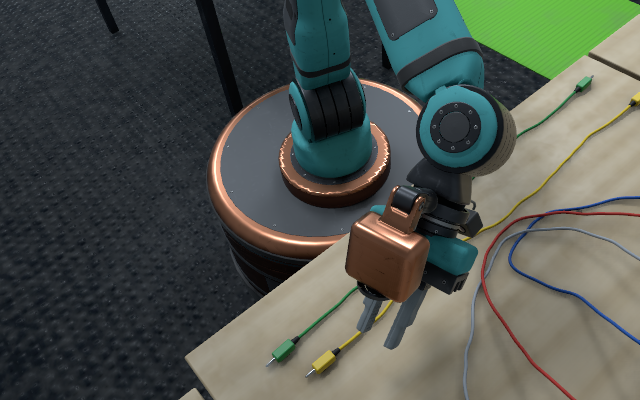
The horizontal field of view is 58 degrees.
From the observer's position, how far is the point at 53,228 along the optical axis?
191.9 centimetres

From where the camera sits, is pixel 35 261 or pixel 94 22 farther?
pixel 94 22

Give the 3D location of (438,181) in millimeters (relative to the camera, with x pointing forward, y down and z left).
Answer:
(552, -18, -114)

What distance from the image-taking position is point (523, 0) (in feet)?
7.906

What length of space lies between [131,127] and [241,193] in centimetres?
104.5

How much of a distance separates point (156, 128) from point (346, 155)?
1168 millimetres

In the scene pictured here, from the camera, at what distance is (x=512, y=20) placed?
233.3 centimetres

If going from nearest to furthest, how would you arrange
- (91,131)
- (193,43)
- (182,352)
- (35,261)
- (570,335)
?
(570,335) → (182,352) → (35,261) → (91,131) → (193,43)

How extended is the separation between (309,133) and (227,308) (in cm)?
70.4

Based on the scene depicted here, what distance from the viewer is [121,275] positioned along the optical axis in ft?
5.802

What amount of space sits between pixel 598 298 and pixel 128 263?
4.749 ft

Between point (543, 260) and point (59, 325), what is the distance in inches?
56.85

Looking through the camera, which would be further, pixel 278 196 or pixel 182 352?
pixel 182 352

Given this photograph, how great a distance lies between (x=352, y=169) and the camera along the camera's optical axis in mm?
1256

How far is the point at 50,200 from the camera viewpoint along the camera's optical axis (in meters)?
2.001

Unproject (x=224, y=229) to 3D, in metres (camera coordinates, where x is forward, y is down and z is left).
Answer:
(1.382, 0.071, 0.230)

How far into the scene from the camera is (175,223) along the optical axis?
6.147 ft

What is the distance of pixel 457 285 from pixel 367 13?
211.6 cm

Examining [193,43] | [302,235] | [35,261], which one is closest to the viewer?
[302,235]

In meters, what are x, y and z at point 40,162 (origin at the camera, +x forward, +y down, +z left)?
(2.128, -0.139, 1.036)

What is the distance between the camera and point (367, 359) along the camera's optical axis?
675mm

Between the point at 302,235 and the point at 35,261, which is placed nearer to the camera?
the point at 302,235

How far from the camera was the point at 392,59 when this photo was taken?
1.919 feet
